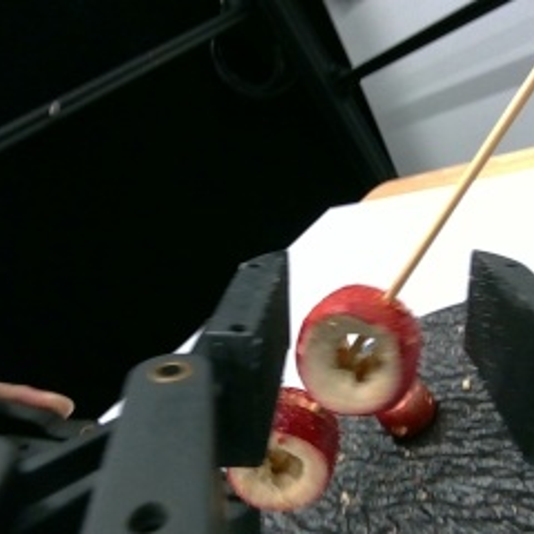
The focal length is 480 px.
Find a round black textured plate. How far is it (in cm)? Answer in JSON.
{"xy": [448, 481], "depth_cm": 20.3}
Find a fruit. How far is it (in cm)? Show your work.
Position in the image: (357, 377)
Edge pixels: (300, 339), (418, 362)
Size in the image = sqrt((418 - 300)^2 + (362 - 339)^2) = 120 px
Real size ≈ 2.9 cm
Distance = focal length * real size / size in the image = 480 * 2.9 / 120 = 11.6 cm
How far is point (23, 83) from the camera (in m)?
1.159
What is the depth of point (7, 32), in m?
1.144
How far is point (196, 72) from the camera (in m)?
1.455
